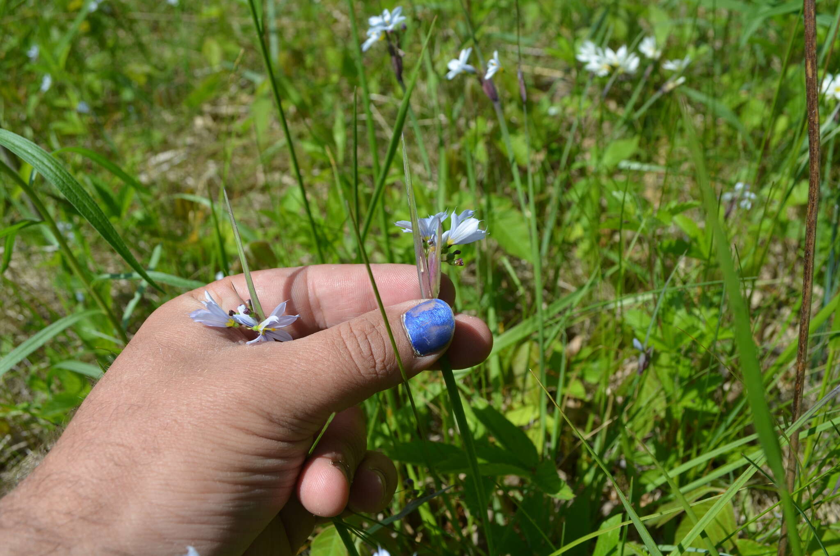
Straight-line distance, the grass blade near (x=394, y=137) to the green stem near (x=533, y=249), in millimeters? 96
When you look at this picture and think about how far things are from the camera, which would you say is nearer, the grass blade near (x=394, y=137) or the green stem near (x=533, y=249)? grass blade
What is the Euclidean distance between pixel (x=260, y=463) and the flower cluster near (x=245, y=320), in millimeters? 43
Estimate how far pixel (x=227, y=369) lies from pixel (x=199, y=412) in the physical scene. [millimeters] 14
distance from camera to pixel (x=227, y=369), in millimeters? 189
